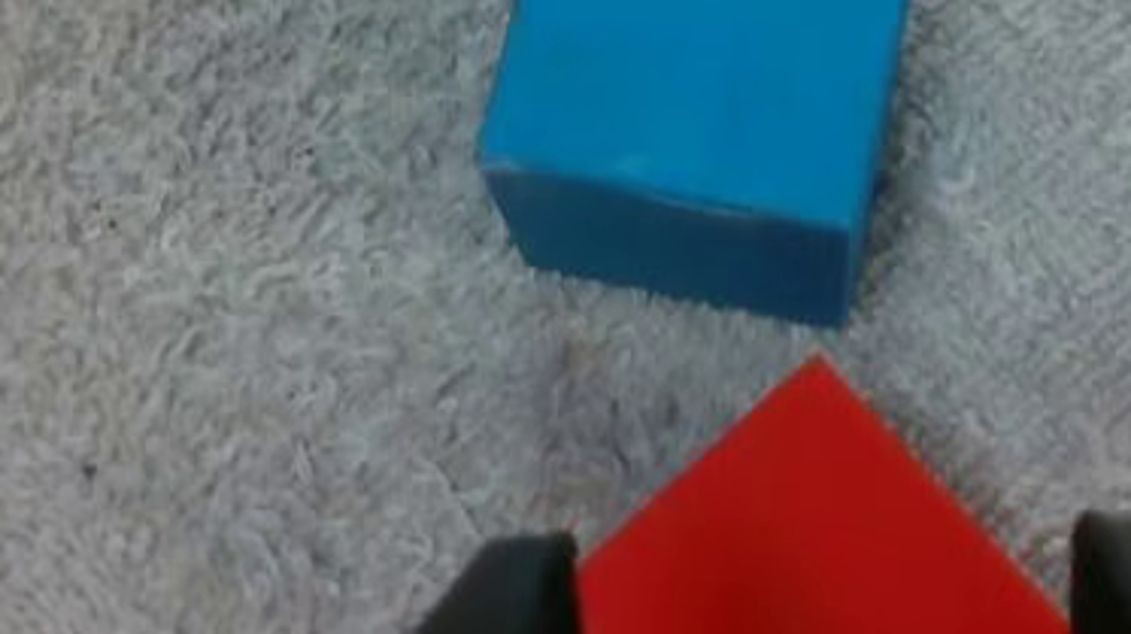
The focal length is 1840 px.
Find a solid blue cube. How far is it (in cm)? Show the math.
Location: (698, 56)
Opposite edges: (504, 40), (886, 107)
Size in the image = √((886 - 504)² + (107 - 40)²) = 388 px
Real size ≈ 3.8 cm
Distance from the camera = focal length × real size / size in the image = 1840 × 3.8 / 388 = 18.0 cm
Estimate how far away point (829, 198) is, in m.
0.177
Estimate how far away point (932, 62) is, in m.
0.222
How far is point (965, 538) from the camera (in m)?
0.173
